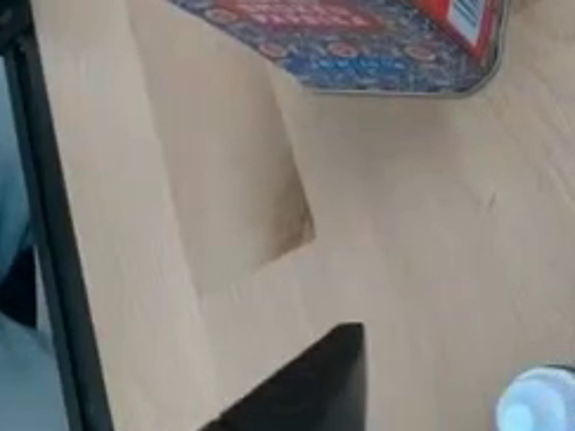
the point at (488, 65) z-depth:
197 mm
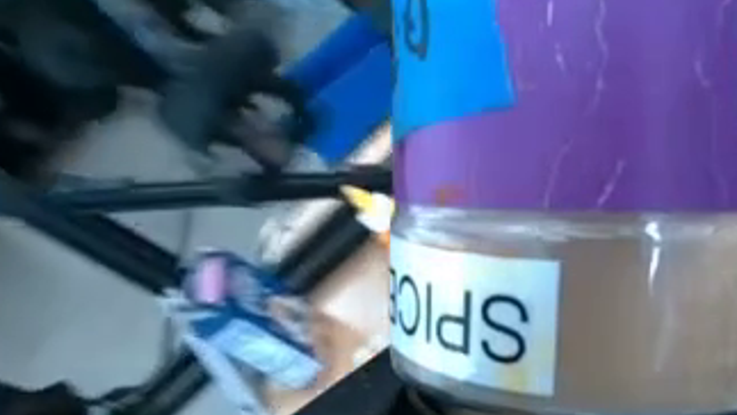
the point at (377, 174) z-depth:
706 mm
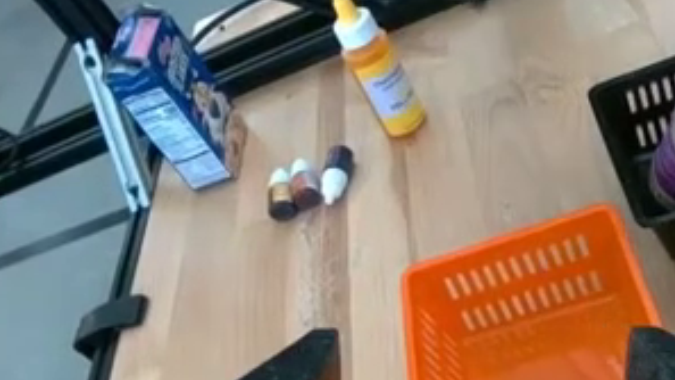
the point at (389, 331) z-depth:
427 mm
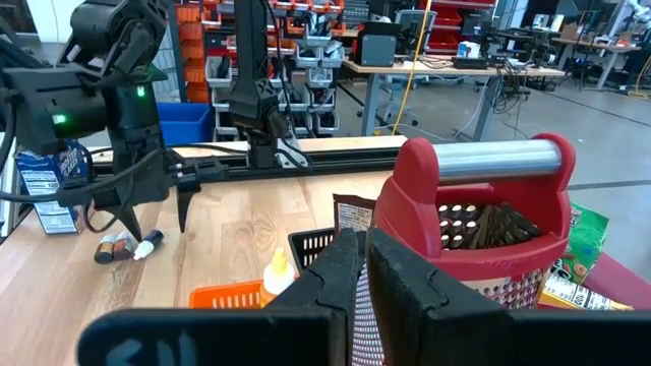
the point at (146, 159) z-depth:
358 mm
